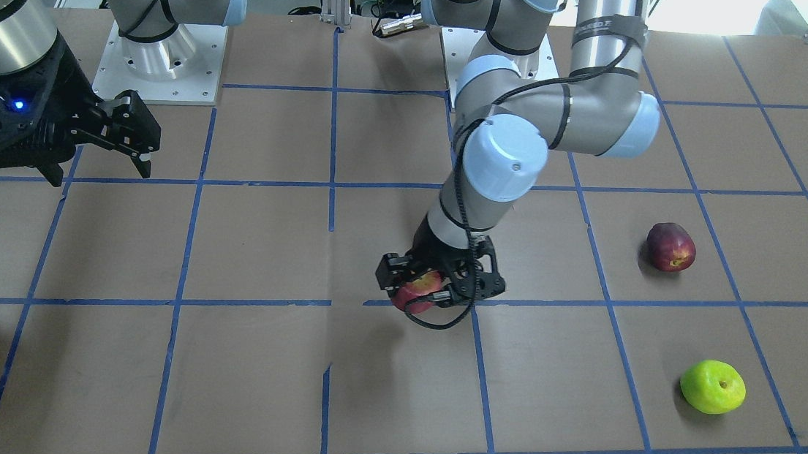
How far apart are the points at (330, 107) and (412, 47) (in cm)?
26.0
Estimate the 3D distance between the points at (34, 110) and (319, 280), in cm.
55.1
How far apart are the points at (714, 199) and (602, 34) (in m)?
0.623
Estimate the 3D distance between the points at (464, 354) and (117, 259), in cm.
60.6
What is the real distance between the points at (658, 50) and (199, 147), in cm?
106.9
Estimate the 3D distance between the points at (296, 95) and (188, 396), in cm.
63.3
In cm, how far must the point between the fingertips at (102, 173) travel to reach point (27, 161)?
16.2
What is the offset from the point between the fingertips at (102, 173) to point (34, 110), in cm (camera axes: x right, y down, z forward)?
3.9, -2.9, -17.0
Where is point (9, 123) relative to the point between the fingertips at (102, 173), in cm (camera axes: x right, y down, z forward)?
2.4, -1.8, -17.5
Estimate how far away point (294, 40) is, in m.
1.163
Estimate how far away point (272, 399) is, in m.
0.772
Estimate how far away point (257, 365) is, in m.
0.796
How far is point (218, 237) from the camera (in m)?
0.905
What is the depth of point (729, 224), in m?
0.962
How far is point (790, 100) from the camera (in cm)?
113.8
